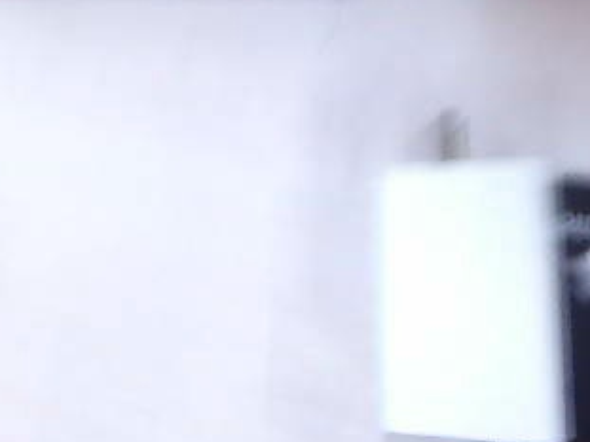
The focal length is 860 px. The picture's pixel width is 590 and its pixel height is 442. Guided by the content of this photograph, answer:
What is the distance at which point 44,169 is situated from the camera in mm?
296

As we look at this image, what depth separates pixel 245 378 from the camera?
0.877 feet

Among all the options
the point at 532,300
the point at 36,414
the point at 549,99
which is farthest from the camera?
the point at 36,414

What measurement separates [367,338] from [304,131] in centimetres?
6.6

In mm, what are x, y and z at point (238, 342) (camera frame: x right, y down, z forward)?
(-18, 37, 270)

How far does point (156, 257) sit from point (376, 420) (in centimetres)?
8.5

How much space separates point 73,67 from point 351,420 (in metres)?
0.152

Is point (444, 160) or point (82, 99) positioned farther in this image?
point (82, 99)

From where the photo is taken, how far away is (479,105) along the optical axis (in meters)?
0.260

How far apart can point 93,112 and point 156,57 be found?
0.029m

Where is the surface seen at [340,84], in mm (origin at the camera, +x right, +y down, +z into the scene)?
(15, -43, 272)

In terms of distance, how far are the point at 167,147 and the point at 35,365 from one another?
0.274ft

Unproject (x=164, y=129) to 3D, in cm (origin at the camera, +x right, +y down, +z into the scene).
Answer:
(-4.4, -3.0, 28.6)

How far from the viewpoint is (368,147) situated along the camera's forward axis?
26.7 cm

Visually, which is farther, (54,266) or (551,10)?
(54,266)

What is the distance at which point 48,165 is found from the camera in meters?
0.296

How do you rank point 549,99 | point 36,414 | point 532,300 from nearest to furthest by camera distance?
point 532,300
point 549,99
point 36,414

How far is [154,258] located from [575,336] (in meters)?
0.128

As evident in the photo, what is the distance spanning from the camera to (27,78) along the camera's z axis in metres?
0.303

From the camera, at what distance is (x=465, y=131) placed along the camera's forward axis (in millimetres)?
260

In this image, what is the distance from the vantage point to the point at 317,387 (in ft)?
0.857

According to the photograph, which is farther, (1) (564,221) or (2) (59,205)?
(2) (59,205)

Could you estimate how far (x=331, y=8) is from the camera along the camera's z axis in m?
0.276
